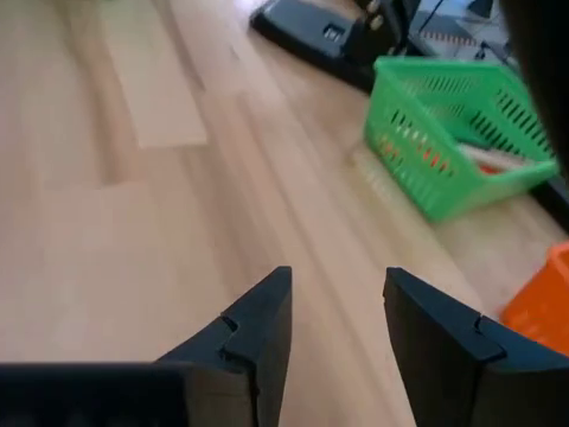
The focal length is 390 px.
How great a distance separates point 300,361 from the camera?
17.0cm

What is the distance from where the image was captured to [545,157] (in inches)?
11.74

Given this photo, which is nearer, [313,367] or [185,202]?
[313,367]

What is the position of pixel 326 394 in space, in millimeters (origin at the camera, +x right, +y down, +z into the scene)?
(18, 78, 164)

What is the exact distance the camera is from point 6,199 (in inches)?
7.08

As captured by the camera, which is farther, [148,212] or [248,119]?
[248,119]

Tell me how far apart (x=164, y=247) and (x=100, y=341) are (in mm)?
50

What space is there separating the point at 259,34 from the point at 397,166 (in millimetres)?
183

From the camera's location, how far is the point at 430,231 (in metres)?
0.249

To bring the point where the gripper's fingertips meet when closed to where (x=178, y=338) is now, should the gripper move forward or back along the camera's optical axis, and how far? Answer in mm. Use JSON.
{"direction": "forward", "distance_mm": 54}

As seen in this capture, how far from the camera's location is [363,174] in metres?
0.266

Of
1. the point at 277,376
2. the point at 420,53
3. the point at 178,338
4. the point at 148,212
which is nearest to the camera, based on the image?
the point at 277,376

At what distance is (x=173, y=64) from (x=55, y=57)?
0.239 ft

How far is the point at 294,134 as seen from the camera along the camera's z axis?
0.271 m

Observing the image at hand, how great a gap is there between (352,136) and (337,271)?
0.408ft

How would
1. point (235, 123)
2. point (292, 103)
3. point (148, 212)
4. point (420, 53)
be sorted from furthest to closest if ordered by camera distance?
1. point (420, 53)
2. point (292, 103)
3. point (235, 123)
4. point (148, 212)

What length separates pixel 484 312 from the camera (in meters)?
0.219

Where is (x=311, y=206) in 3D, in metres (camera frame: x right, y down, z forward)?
(0.016, -0.004, 0.232)

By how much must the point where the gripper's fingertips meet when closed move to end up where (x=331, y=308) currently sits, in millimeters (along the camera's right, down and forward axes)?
(7, 29, 84)

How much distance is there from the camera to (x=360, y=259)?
218 mm

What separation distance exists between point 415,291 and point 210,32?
12.00 inches

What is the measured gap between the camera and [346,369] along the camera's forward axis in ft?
0.571

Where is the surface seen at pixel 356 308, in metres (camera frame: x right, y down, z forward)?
(0.037, 0.049, 0.196)

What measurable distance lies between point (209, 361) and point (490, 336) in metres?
0.047

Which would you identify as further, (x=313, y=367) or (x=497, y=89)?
(x=497, y=89)

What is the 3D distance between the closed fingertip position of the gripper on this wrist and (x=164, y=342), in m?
0.090

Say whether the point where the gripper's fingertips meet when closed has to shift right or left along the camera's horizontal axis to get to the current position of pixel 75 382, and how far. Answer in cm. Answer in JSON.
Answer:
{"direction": "left", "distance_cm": 3.6}
